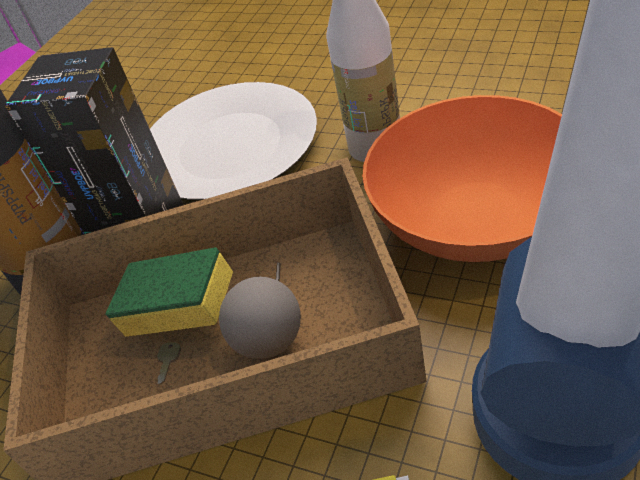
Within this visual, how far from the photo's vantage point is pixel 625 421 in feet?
1.276

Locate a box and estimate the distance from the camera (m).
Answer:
[92,138], 0.572 m

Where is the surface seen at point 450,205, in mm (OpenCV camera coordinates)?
(125, -33, 657)

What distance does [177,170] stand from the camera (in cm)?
76.8

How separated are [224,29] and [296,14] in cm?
10.6

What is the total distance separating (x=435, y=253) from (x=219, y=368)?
204 millimetres

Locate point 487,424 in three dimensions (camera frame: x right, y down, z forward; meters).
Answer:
(0.113, 0.125, 0.465)

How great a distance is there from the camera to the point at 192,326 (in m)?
0.563

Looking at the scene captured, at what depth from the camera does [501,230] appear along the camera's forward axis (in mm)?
623

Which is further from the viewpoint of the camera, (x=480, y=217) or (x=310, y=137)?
(x=310, y=137)

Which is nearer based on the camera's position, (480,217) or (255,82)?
(480,217)

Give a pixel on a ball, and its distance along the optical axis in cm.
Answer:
(259,317), 53.0 cm

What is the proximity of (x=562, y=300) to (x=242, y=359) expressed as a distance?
0.300m

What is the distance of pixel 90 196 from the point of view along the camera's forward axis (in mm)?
623

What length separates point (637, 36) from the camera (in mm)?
245

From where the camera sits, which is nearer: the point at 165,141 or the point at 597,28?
the point at 597,28

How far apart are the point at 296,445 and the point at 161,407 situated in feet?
0.352

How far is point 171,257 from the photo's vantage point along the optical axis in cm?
59.2

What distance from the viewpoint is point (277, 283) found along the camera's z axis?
1.818 feet
